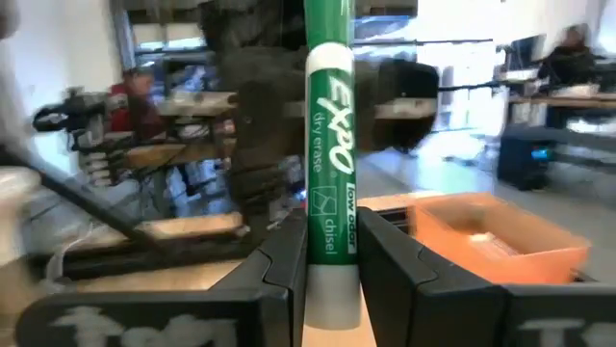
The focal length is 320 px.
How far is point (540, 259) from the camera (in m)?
0.33
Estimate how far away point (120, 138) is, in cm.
152.4
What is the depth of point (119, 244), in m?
0.49
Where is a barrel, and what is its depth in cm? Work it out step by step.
Pixel: (328, 145)
Opposite edges: (307, 164), (354, 164)
Apparent span = 354 - 307 = 47 px
Real span ≈ 1.5 cm
Distance = focal length · real span / apparent span = 320 · 1.5 / 47 = 10.2 cm
